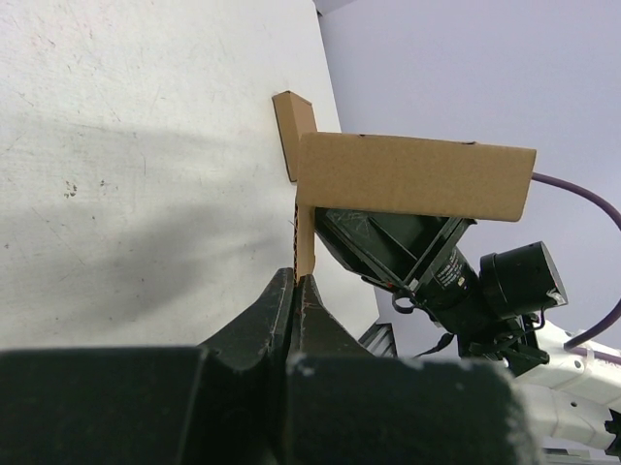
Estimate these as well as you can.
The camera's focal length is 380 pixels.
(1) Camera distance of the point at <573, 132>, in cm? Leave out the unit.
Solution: 69.2
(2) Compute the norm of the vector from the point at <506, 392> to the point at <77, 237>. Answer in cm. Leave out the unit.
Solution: 28.4
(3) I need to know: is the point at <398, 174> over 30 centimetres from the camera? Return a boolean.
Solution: false
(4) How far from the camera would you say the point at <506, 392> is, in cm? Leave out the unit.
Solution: 3.2
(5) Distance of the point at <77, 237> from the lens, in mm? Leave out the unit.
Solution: 257
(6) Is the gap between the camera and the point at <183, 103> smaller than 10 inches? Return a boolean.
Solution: false
